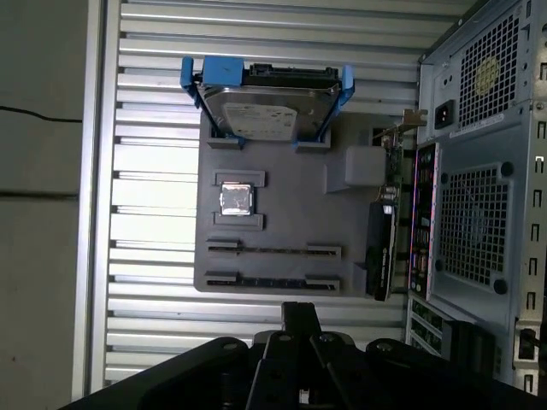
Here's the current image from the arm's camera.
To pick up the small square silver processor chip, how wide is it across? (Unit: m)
0.035 m
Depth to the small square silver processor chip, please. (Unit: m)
0.363 m
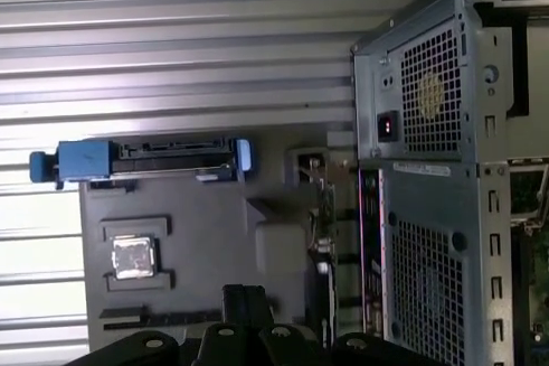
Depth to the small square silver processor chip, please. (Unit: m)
0.369 m
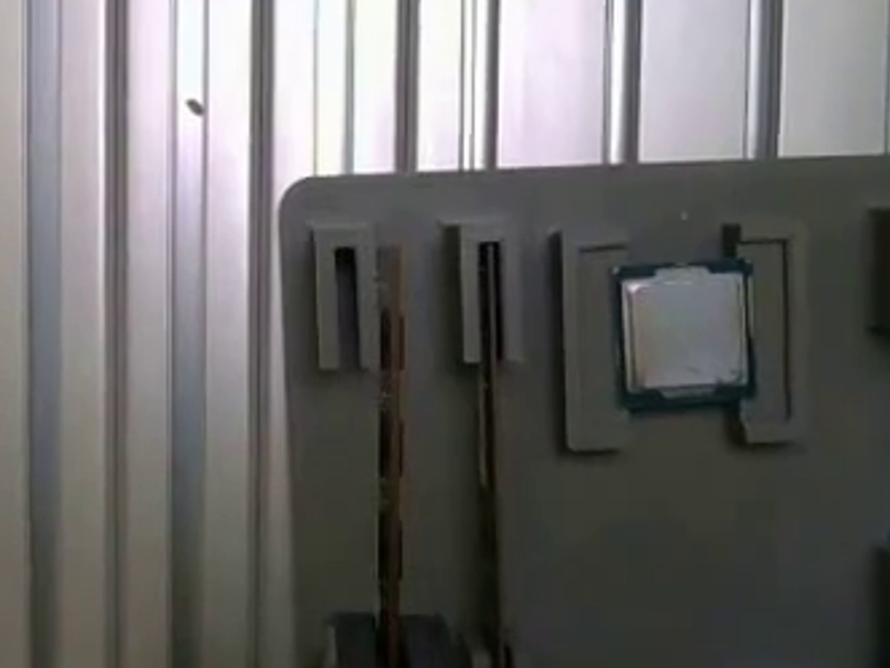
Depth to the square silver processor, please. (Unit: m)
0.274 m
